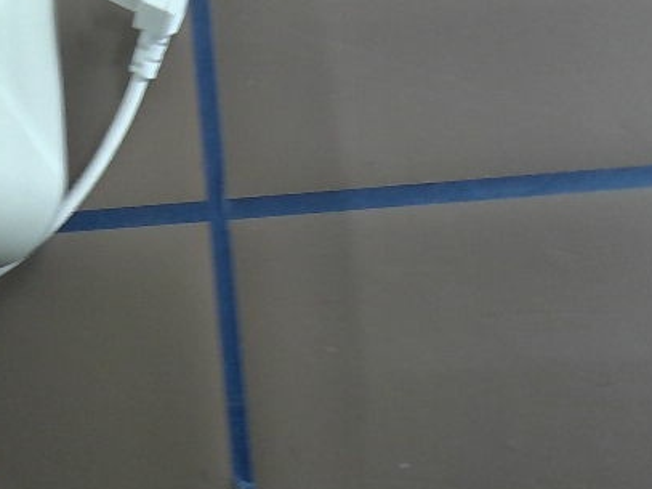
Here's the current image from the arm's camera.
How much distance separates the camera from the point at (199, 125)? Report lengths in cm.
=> It's roughly 35.5 centimeters from the lens.
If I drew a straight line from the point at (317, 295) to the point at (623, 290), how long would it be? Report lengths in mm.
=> About 138 millimeters, straight-line.
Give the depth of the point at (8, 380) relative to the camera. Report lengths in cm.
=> The depth is 35.3 centimeters.
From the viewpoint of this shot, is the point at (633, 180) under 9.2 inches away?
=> No
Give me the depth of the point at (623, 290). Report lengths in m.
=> Approximately 0.349 meters.
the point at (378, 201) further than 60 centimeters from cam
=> No
